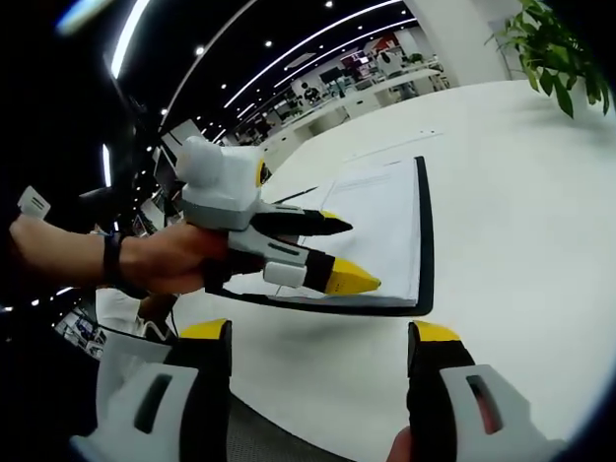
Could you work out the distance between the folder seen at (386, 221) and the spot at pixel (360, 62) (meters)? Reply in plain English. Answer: I'd say 5.27 meters.
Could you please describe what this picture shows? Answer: A wide-angle view of an office shows a hand holding a grey and black gripper with yellow tips over papers on a white table, with another gripper's fingers at the bottom edge.
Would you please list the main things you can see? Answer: Grippers, a hand, papers, a white table, a plant, ceiling lights
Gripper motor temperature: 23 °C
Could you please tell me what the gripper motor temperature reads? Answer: The gripper motor temperature reads 23 °C.
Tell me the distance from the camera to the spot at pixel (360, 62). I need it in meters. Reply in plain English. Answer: The depth is 3.59 meters.
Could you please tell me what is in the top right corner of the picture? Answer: It is a plant with green leaves.
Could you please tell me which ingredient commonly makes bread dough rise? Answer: Yeast
